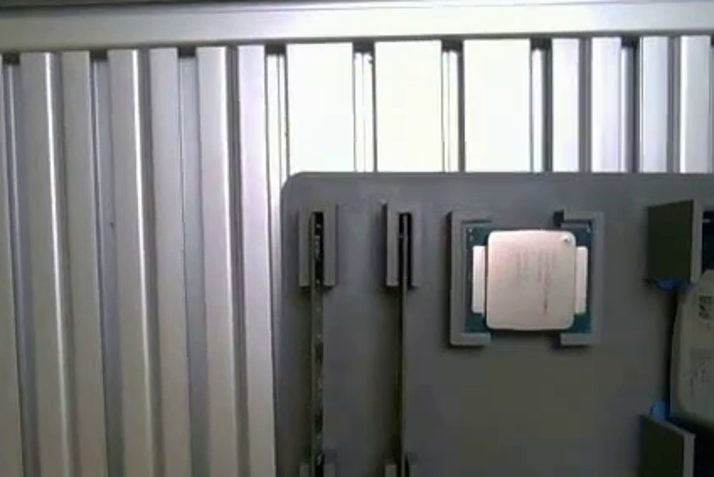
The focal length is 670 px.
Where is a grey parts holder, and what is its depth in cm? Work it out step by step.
Position in the image: (524, 417)
Opposite edges: (278, 388), (666, 388)
Apparent size = 666 − 278 = 388 px
Real size ≈ 17.3 cm
Distance = focal length × real size / apparent size = 670 × 17.3 / 388 = 29.9 cm
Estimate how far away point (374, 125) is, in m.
0.300
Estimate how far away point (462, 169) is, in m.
0.300
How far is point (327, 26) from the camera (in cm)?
29.7
